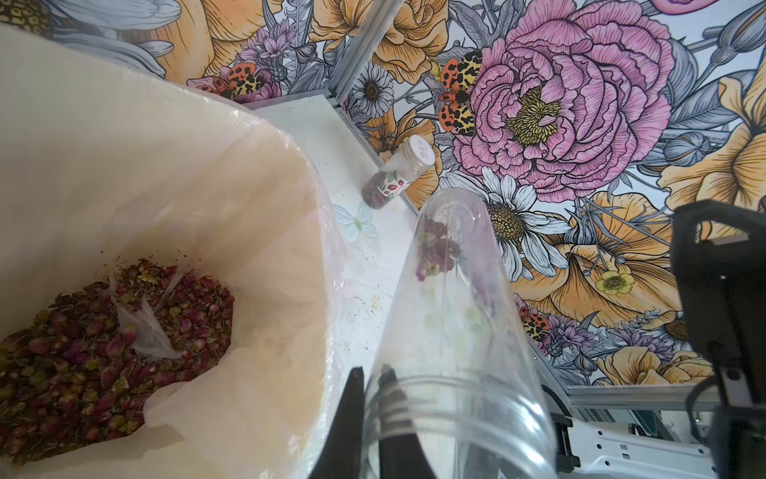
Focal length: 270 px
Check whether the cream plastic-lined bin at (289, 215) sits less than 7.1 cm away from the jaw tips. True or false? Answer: false
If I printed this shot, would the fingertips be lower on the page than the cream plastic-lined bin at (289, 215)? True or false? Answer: true
